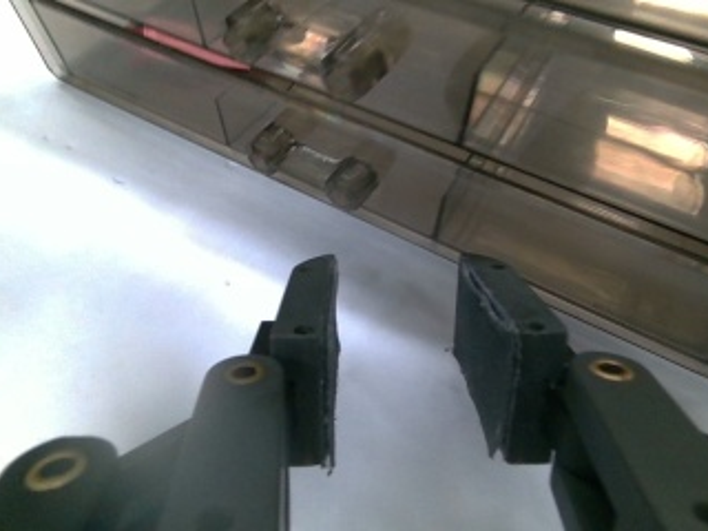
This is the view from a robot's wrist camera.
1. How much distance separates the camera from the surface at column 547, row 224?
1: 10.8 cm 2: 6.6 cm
1
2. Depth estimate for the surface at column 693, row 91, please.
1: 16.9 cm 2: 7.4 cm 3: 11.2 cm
2
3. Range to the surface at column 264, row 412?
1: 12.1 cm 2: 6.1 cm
2
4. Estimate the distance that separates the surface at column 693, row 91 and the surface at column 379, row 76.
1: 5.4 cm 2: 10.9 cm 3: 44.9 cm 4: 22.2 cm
1
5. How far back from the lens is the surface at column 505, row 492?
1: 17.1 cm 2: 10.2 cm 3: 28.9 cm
2
